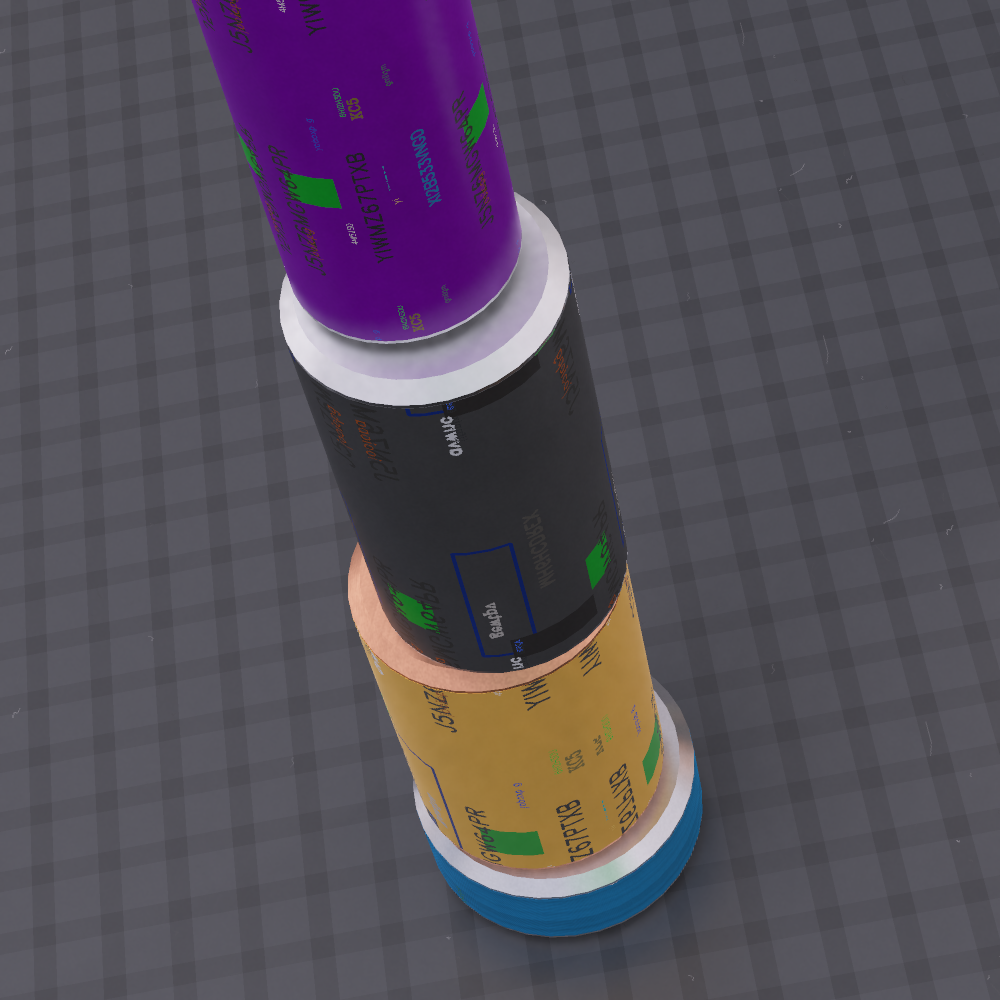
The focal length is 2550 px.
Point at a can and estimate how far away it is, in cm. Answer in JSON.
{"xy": [476, 468], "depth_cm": 57.3}
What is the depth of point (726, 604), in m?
0.822
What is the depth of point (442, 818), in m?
0.732
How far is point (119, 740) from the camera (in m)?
0.828
